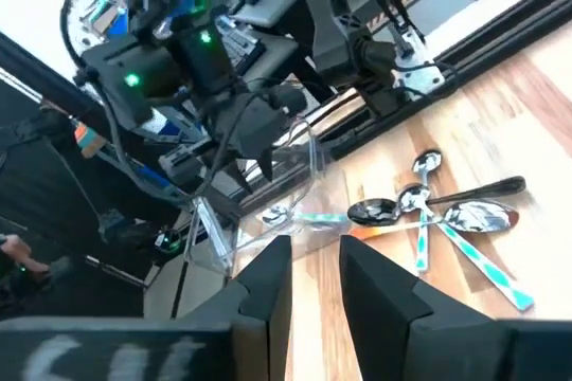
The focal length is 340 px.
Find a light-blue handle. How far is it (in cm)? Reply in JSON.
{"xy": [499, 278], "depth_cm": 30.8}
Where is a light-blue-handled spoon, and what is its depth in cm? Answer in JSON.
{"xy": [414, 195], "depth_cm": 42.4}
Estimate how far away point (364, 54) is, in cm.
44.7
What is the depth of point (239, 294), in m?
0.067
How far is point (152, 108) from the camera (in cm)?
31.0
